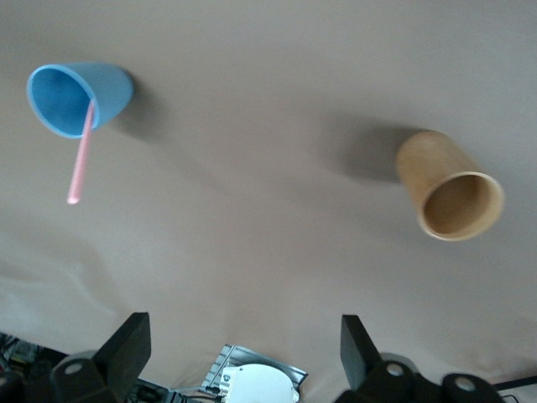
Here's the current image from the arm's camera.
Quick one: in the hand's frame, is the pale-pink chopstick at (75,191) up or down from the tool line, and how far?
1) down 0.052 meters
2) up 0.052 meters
2)
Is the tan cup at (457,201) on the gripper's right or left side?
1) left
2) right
2)
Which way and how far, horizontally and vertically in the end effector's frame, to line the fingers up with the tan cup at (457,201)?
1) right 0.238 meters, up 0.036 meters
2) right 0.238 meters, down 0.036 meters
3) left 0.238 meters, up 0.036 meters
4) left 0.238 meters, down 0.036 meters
1)
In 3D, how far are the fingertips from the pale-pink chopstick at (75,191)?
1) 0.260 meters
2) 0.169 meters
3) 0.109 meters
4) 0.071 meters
1)
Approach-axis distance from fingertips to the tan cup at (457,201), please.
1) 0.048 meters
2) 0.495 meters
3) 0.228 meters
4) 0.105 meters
3)
